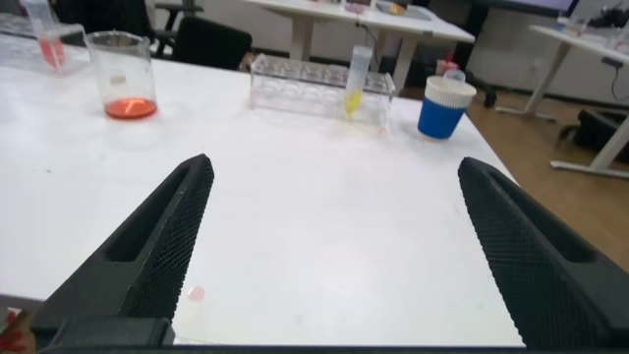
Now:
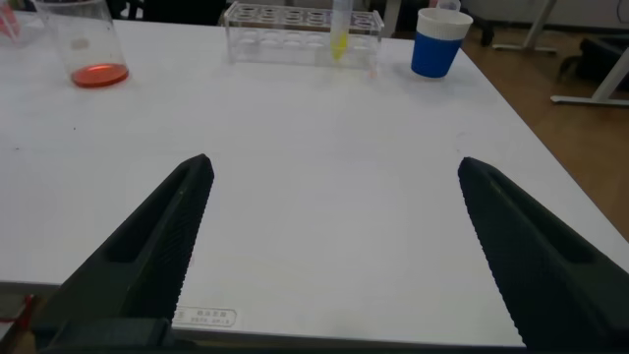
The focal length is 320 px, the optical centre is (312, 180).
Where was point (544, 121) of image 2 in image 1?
[544, 184]
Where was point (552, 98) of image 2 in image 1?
[552, 163]
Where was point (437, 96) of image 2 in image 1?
[441, 157]
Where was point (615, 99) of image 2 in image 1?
[613, 170]
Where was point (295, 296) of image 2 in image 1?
[297, 339]
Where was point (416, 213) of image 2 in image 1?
[416, 268]
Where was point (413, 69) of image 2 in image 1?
[419, 129]
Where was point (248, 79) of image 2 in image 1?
[266, 124]
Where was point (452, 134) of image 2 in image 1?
[453, 194]
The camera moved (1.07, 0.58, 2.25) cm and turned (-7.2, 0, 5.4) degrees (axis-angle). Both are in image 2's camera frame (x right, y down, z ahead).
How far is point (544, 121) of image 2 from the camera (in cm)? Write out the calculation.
In image 1: (544, 184)
Lens distortion: small
With the camera's turn undone = (544, 184) rotated by (7.2, 0, -5.4) degrees = (544, 122)
Parallax in y = 122 - 121 = 1 px, too small to triangulate
Estimated depth: about 185.6 cm
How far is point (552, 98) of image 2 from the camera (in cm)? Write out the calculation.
In image 1: (552, 163)
Lens distortion: small
With the camera's turn undone = (552, 163) rotated by (7.2, 0, -5.4) degrees = (552, 99)
Parallax in y = 99 - 98 = 1 px, too small to triangulate
Estimated depth: about 201.6 cm
